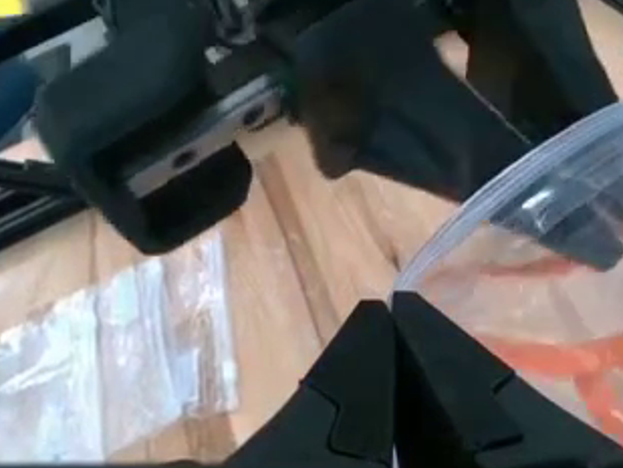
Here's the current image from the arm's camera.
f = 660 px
Query: Tell me: the point at x=357, y=352 or the point at x=224, y=111, which is nearer the camera? Tell me briefly.
Result: The point at x=357, y=352.
Query: Determine the distance from the point at x=575, y=71 to the point at x=166, y=126. Tell me briefly.
Result: 9.4 cm
Query: Find the real distance, not the image one, between the point at x=363, y=158 and the point at x=224, y=111. Tell me briefly.
Result: About 3.7 cm apart.
Query: Guess how far the point at x=1, y=49 is from the lens. Tell me briefly.
Result: Close to 86.6 cm.
Query: Which one is closer up, the point at x=575, y=71 or the point at x=146, y=374? Answer in a sentence.
Result: That would be the point at x=575, y=71.
Query: depth of the point at x=166, y=126
Tell me briefly.
Result: Around 15.2 cm.
Query: Along the viewing direction, how far away is the point at x=363, y=158? Tell me briefly.
Result: 16.5 cm or so.
